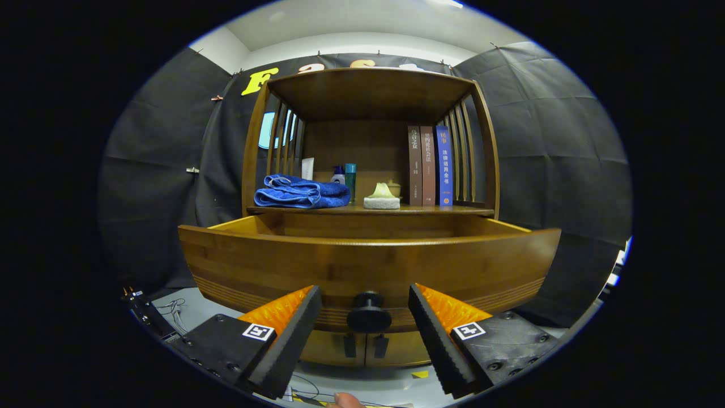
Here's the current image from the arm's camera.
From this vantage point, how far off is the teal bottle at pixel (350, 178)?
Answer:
The teal bottle at pixel (350, 178) sits about 58.8cm away.
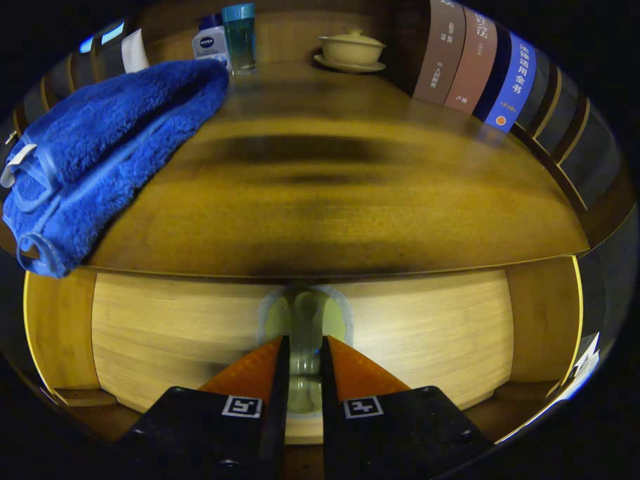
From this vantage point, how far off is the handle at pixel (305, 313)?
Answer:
The handle at pixel (305, 313) sits about 14.3cm away.
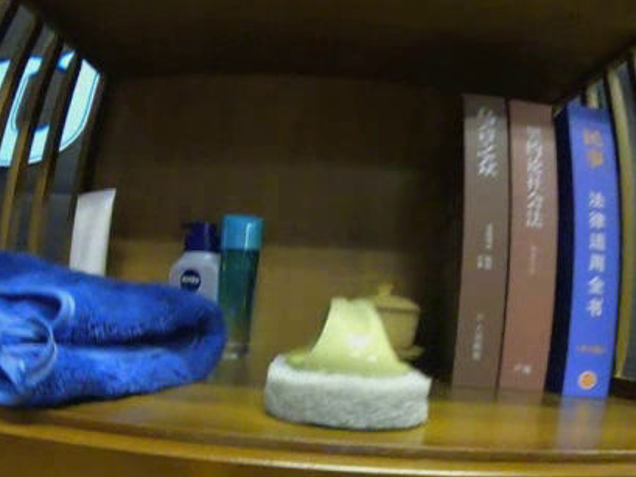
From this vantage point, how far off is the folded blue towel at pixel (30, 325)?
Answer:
The folded blue towel at pixel (30, 325) sits about 20.4cm away.
